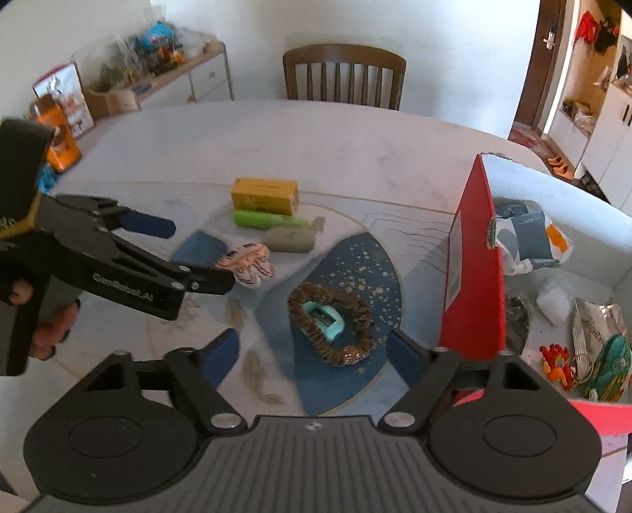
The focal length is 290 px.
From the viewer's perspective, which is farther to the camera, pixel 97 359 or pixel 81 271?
pixel 97 359

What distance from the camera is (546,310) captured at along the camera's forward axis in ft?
0.720

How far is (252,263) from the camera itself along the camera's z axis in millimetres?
252

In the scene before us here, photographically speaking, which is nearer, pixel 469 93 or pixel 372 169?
pixel 372 169

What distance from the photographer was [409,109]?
3.566 feet

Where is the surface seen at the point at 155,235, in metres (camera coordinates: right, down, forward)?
(-0.143, -0.025, 0.240)

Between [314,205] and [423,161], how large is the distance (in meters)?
0.192

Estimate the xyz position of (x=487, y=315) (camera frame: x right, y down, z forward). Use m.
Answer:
(0.098, 0.029, 0.143)

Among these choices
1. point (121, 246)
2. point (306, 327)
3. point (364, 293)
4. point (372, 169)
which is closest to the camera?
point (121, 246)

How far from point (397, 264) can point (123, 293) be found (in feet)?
0.777

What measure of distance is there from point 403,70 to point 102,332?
109.8 centimetres

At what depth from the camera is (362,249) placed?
295 mm

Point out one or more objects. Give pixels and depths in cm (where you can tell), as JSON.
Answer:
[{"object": "orange container", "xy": [59, 134]}, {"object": "red shoebox", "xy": [470, 268], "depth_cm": 19.6}, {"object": "brown scrunchie", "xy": [307, 325], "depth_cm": 20.8}, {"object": "paper packet", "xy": [525, 243], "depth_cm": 21.5}]

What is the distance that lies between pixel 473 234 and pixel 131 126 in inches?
28.48

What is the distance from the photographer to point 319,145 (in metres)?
0.423

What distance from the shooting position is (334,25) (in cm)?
86.3

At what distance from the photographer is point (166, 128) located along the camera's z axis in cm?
51.3

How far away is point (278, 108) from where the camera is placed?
0.520 meters
